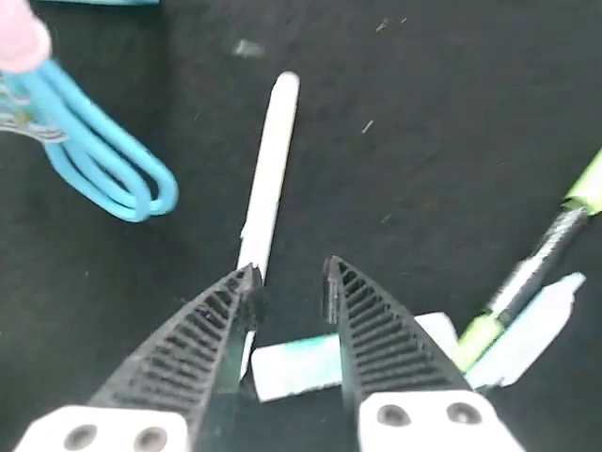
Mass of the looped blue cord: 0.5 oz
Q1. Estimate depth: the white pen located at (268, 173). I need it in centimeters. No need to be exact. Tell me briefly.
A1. Roughly 19 cm.

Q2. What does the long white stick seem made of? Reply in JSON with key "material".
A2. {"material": "plastic"}

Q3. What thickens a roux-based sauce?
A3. Flour cooked in fat

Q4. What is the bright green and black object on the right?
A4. It looks like a pen or marker.

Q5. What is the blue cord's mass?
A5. 0.5 oz

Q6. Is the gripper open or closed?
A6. The gripper is open.

